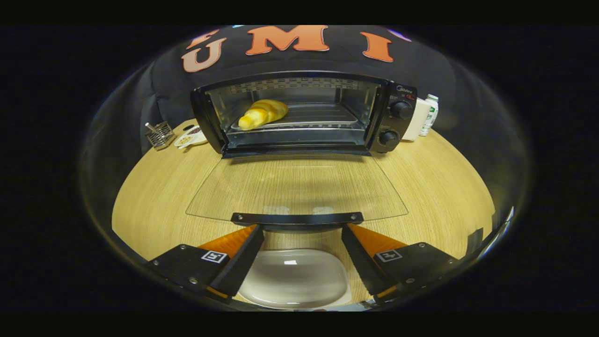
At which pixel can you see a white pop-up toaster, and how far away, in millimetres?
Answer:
not in frame
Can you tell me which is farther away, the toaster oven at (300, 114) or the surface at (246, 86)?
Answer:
toaster oven at (300, 114)
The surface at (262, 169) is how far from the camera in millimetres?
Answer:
280
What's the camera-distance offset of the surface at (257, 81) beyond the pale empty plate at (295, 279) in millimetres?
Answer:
47
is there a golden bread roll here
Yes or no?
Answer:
yes
